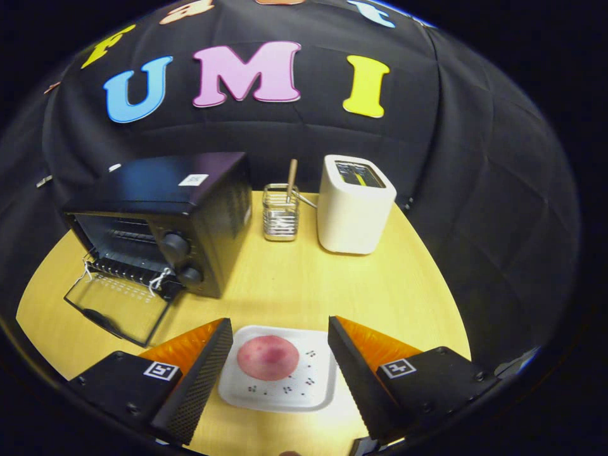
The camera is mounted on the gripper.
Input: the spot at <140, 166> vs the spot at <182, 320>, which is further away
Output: spot at <140, 166>
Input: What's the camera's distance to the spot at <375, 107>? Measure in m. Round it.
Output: 0.62
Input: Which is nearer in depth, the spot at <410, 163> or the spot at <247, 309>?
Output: spot at <247, 309>
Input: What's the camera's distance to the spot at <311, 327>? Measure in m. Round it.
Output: 0.28
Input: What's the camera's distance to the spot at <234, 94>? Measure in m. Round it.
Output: 0.52
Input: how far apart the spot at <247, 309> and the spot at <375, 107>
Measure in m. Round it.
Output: 0.82
